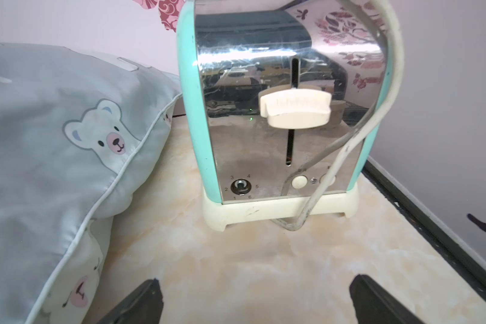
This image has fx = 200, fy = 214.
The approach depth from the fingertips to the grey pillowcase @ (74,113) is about 0.12 m.
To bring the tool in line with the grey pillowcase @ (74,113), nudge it left.
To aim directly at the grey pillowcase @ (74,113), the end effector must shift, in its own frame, up.
